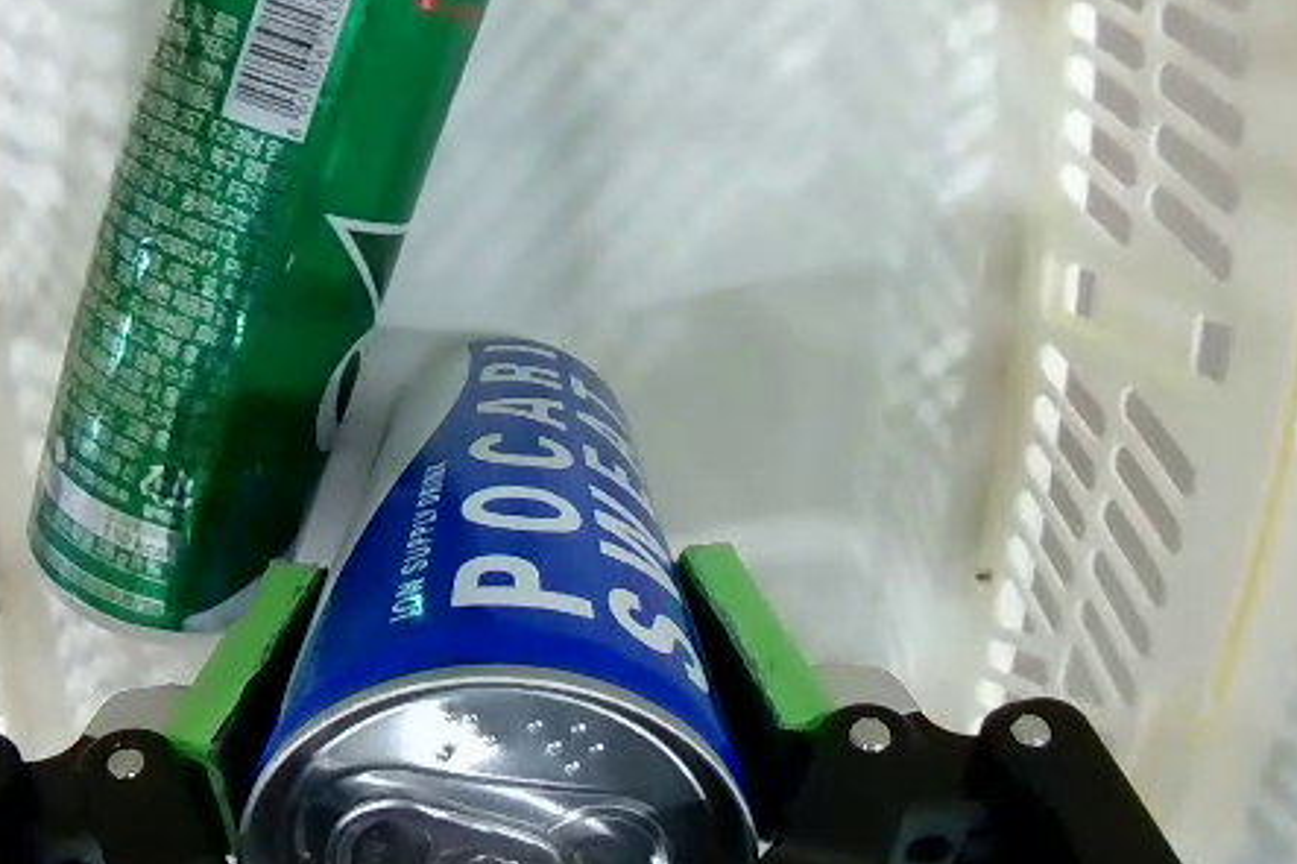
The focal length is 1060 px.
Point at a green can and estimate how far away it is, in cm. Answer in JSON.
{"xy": [326, 7], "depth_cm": 15.0}
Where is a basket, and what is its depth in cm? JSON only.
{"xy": [952, 103], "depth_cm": 21.0}
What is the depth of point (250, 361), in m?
0.163
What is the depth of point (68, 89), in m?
0.198
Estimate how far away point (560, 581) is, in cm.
11.5
